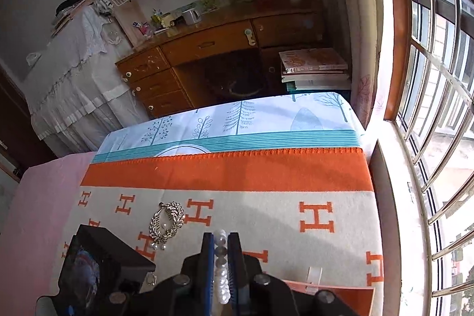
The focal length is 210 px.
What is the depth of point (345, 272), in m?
0.200
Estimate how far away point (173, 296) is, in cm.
6.8
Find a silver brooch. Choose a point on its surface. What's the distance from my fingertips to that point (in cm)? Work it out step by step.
Where the fingertips would meet: at (221, 241), depth: about 12.9 cm
Silver brooch: at (174, 211), depth: about 33.5 cm
Forward = object depth - fingertip depth = 33.5 - 12.9 = 20.6 cm
Right of the fingertips: about -7.5 cm
Down from the fingertips: about 0.9 cm
Total distance = sqrt(forward^2 + right^2 + down^2) = sqrt(20.6^2 + (-7.5)^2 + 0.9^2) = 21.9 cm
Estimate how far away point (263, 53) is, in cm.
83.8
